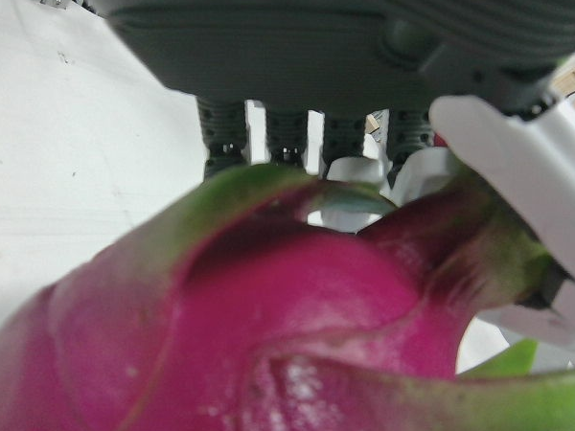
Input: Tell me the distance between the camera and the point at (x=465, y=77). (in cm) A rough figure will do.
Output: 7 cm
Input: What's the range from the camera to the fruit at (x=249, y=345), in cm? A rough figure will do.
Output: 7 cm
Input: Say the depth of the point at (x=267, y=283). (in cm) A rough figure will do.
Output: 8 cm
Input: Check whether the distance from the camera to the point at (x=409, y=61) exceeds 20 cm.
Output: Nope
Input: The point at (x=24, y=328) is how far from the camera, in cm? A rough figure will do.
Output: 9 cm
Input: How far away does the point at (x=498, y=378) sit from the point where this was shot, in cm? A rough figure will do.
Output: 8 cm
